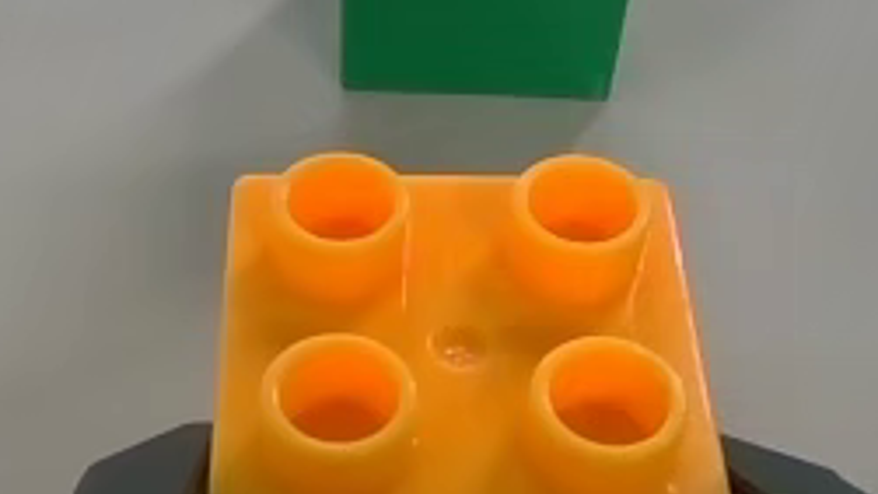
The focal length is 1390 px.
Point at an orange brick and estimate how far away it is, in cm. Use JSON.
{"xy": [459, 488], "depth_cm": 8.2}
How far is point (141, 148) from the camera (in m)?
0.152
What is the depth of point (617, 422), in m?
0.085
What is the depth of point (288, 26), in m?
0.166
